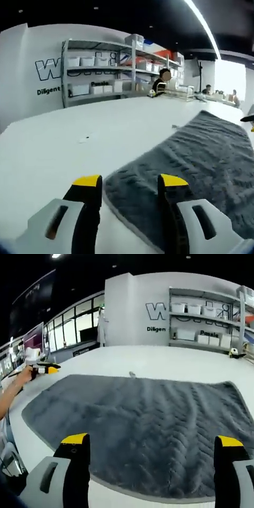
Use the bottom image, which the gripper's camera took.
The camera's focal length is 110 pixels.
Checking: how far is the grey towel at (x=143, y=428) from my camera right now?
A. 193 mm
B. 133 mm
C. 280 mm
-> A
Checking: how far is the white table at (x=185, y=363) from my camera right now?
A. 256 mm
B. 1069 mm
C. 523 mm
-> C
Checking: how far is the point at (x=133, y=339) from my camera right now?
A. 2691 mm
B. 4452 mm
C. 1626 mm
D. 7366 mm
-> A
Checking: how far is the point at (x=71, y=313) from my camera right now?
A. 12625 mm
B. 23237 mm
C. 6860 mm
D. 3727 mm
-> D
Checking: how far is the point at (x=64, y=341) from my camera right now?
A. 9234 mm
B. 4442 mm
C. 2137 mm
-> B
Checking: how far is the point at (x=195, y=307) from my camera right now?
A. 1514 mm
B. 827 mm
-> A
